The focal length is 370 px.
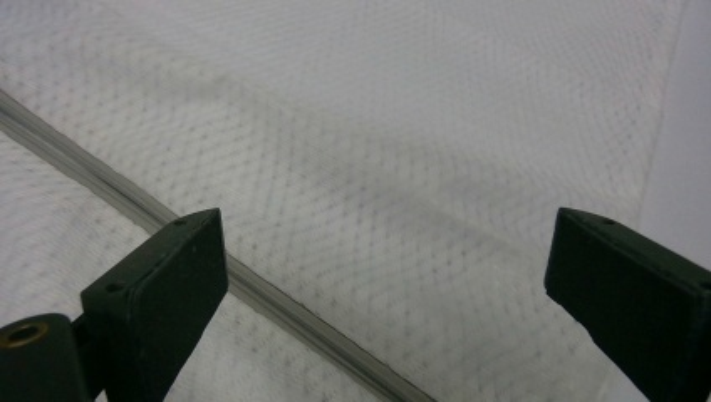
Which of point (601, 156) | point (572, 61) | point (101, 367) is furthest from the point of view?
point (572, 61)

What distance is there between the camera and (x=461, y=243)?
153mm

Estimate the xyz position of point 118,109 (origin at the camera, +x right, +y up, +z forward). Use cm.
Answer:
(-10.5, 4.1, 16.1)

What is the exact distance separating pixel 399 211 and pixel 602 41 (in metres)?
0.208

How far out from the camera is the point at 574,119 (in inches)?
8.07

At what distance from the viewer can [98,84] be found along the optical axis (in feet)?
0.538

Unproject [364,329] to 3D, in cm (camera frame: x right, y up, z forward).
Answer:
(0.4, -4.7, 13.2)

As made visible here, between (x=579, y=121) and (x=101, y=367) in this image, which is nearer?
(x=101, y=367)

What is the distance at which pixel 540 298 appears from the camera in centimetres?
14.7

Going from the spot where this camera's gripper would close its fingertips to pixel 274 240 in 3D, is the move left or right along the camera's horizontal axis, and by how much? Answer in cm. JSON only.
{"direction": "left", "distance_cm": 4.0}

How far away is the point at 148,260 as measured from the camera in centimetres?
6.5

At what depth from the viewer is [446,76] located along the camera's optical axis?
208 mm

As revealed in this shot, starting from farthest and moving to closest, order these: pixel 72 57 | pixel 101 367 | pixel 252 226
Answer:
pixel 72 57 → pixel 252 226 → pixel 101 367

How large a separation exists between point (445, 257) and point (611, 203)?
0.096m

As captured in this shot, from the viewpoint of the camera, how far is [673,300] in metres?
0.062

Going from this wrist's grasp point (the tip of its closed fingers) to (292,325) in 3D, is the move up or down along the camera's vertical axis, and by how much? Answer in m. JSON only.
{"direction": "down", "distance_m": 0.038}

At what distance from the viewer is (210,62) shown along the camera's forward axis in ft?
0.611

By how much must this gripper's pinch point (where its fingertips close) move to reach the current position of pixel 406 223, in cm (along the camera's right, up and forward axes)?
(1.3, -0.3, 4.2)

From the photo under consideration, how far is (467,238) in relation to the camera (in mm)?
155

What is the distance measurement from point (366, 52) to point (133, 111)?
0.124 meters

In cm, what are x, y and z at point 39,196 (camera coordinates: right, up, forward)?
(-12.2, 0.2, 14.0)

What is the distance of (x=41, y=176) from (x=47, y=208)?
1.6 centimetres

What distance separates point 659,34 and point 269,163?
0.963 ft

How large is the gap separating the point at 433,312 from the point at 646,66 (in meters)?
0.232

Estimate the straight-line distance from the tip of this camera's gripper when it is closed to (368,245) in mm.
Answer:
37

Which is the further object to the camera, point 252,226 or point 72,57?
point 72,57

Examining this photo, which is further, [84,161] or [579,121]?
[579,121]
